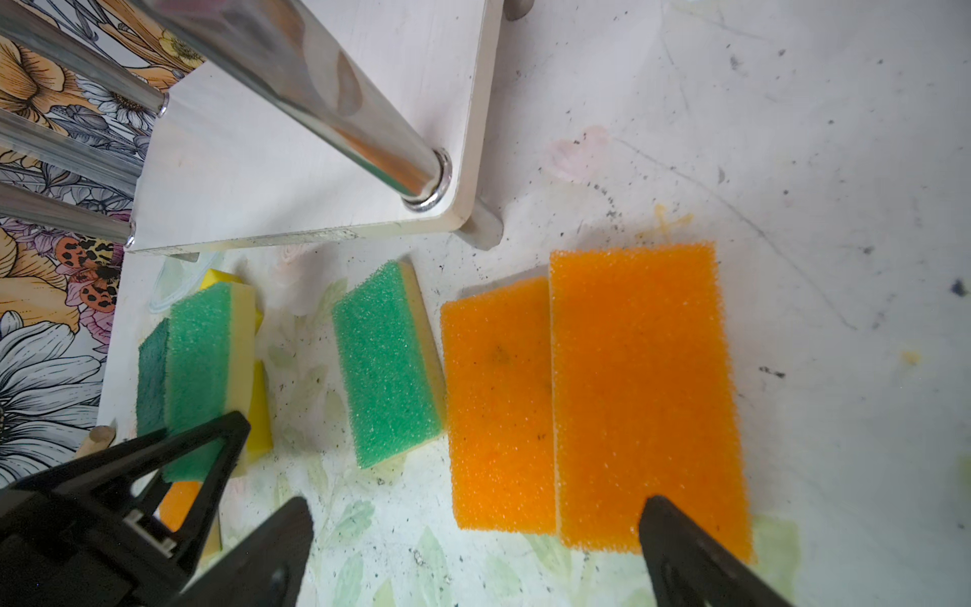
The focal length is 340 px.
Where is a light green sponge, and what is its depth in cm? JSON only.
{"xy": [386, 344], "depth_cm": 22.6}
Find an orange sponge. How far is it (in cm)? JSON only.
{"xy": [642, 393], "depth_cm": 13.7}
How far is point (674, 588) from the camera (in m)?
0.080
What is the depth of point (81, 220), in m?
0.370
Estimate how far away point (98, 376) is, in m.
0.622
